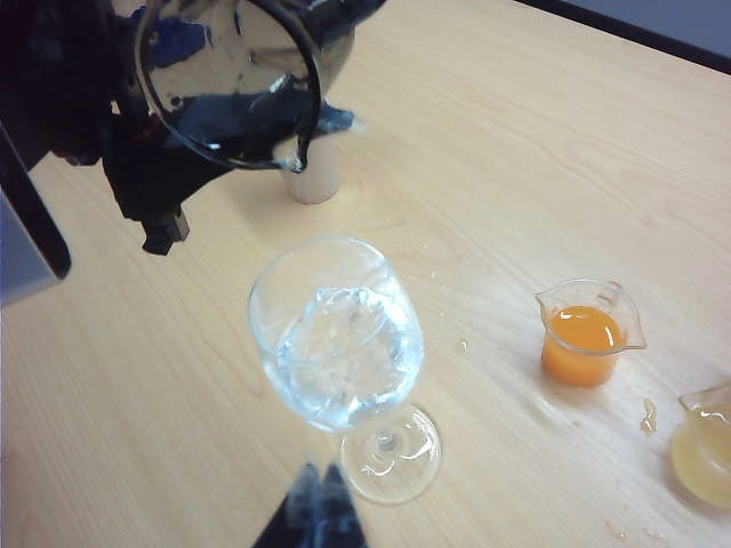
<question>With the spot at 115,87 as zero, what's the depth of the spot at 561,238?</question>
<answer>10.8 in</answer>
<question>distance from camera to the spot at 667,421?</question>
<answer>14.0 in</answer>
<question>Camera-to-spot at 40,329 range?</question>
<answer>19.8 in</answer>
